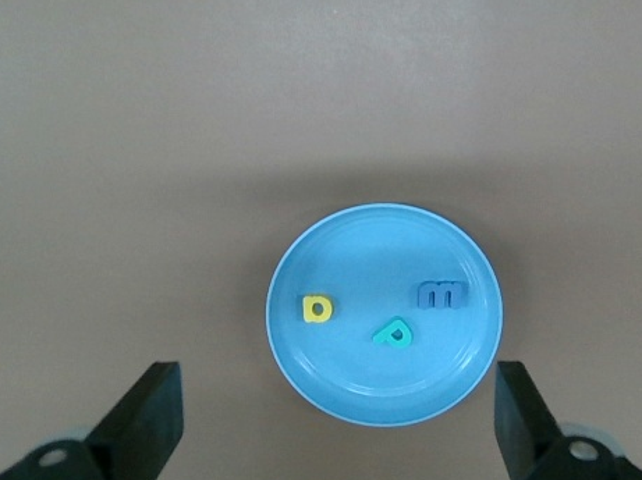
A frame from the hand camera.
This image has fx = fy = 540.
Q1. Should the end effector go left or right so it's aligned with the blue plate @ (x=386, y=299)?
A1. right

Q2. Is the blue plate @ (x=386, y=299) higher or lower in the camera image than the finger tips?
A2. higher

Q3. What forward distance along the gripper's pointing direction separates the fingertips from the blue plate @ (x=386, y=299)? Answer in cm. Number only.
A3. 29.9

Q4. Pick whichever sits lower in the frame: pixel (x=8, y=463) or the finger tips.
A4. pixel (x=8, y=463)

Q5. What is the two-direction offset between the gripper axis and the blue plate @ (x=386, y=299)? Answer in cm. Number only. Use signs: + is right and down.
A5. (2.1, 7.7)

